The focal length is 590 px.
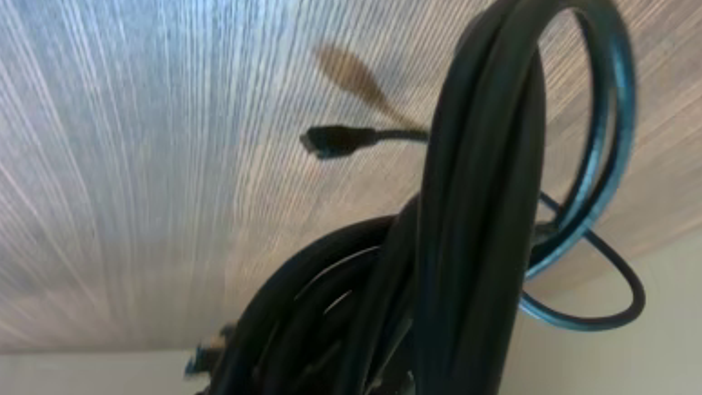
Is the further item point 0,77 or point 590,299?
point 590,299

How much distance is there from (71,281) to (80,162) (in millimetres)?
251

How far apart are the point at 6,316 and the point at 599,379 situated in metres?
0.64

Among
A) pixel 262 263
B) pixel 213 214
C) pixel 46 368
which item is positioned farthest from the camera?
pixel 46 368

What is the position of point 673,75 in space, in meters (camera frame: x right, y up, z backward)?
(0.153, 0.059, -0.264)

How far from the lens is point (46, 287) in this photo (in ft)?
1.85

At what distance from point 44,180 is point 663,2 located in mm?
327

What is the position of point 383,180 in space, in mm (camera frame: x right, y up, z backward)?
(21, 10, -370)

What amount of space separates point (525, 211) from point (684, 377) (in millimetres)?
524

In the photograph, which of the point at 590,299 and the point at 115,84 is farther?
the point at 590,299

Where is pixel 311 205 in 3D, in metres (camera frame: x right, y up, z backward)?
(-0.025, -0.006, -0.405)

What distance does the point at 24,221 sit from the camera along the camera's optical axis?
0.41 meters

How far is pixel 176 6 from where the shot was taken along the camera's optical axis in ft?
0.74

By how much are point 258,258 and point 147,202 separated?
0.449 ft

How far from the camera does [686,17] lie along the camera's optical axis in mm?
226

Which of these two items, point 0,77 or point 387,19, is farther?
point 0,77

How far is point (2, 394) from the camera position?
87.5cm

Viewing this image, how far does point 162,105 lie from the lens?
28.7 centimetres

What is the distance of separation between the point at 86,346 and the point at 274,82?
726 mm

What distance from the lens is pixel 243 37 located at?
9.49 inches

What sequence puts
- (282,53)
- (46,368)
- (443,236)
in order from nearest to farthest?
(443,236) < (282,53) < (46,368)

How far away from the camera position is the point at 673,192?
0.40 m

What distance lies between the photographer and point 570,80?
0.27 m
